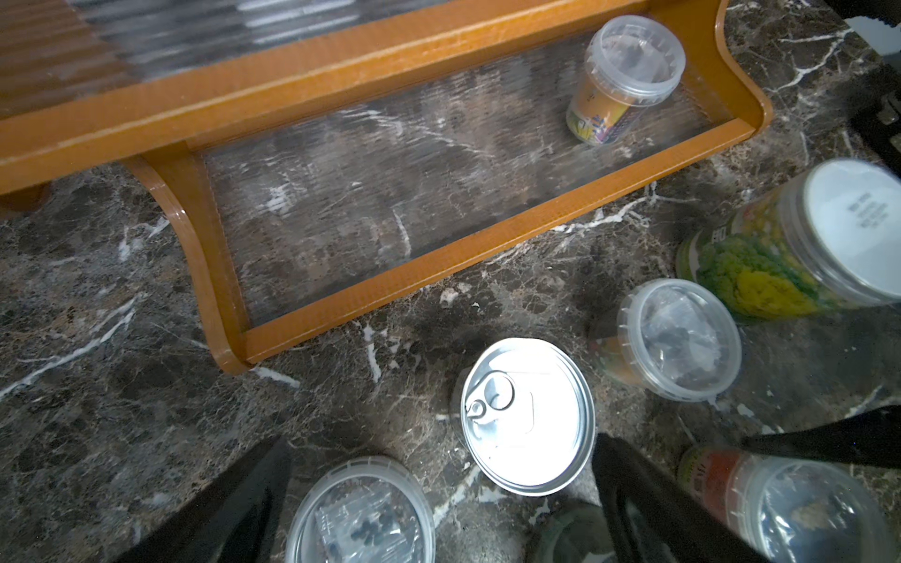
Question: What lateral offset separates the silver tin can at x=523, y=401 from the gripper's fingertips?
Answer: 1.8 inches right

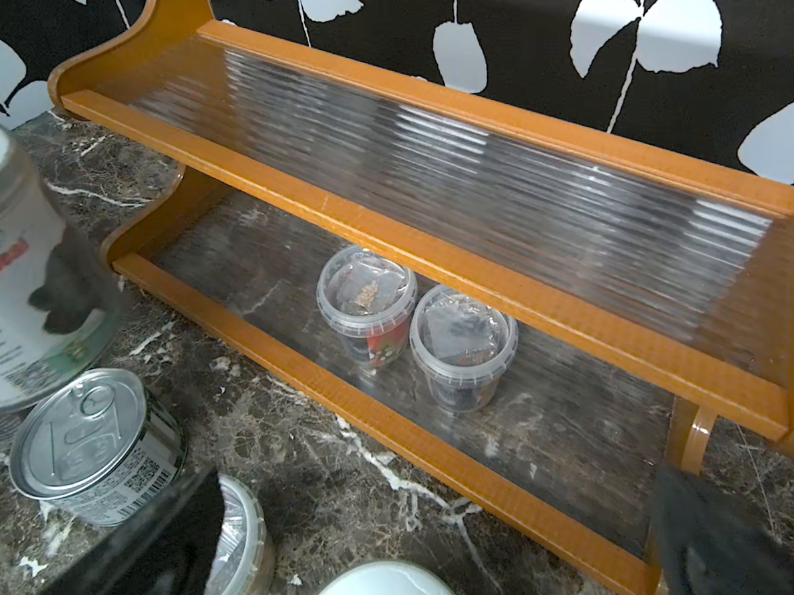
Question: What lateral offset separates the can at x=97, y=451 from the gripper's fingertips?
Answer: 7.9 inches left

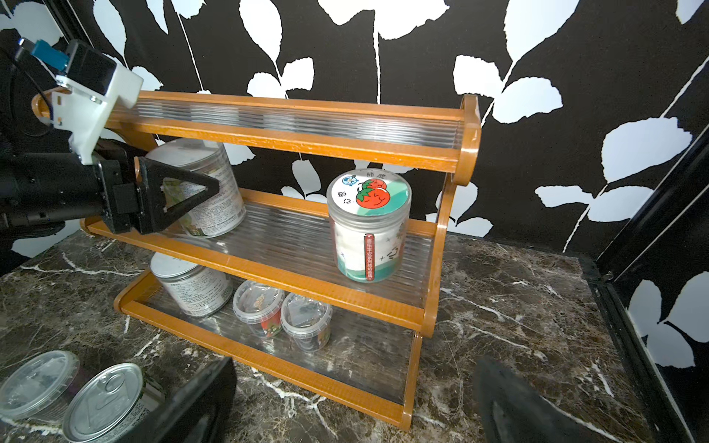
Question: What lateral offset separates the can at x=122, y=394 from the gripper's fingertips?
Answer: 10.6 inches left

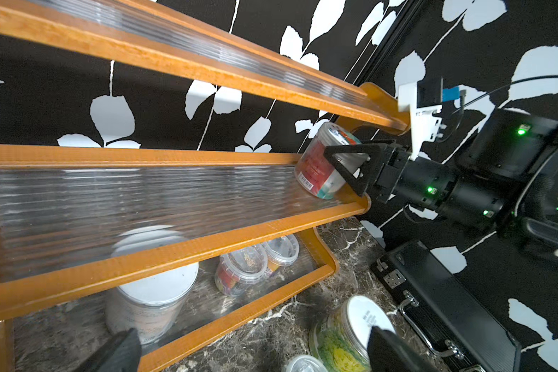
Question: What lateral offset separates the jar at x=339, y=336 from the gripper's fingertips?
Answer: 4.6 inches right

